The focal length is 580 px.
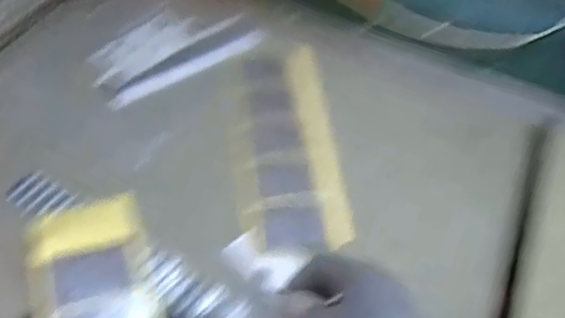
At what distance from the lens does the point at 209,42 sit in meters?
0.72

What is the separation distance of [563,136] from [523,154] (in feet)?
0.25

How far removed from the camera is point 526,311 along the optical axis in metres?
0.52

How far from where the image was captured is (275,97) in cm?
65.0

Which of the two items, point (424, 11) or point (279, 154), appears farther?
point (424, 11)

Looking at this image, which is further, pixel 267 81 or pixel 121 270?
pixel 267 81

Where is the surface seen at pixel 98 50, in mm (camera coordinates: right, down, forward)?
(-217, -128, 681)

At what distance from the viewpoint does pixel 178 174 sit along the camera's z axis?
0.56 meters

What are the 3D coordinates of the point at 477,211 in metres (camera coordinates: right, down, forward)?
(0.188, 0.050, 0.556)

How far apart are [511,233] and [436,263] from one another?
9.4cm

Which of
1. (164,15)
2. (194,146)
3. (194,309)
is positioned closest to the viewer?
(194,309)

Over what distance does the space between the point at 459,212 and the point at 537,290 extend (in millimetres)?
100

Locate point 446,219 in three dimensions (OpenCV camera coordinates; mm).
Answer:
(156, 58, 549)

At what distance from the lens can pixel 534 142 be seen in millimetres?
652

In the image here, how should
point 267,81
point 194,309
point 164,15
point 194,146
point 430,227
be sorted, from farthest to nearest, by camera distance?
point 164,15, point 267,81, point 194,146, point 430,227, point 194,309

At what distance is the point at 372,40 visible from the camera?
770 mm

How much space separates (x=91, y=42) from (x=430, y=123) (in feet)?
1.33

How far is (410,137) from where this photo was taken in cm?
62.8

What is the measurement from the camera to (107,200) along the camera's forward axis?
21.63 inches

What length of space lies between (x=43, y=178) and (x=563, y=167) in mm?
542

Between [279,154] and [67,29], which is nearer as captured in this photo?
[279,154]

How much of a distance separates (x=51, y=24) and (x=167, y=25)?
0.14 m

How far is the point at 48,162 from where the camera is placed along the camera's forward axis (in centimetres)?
56.9
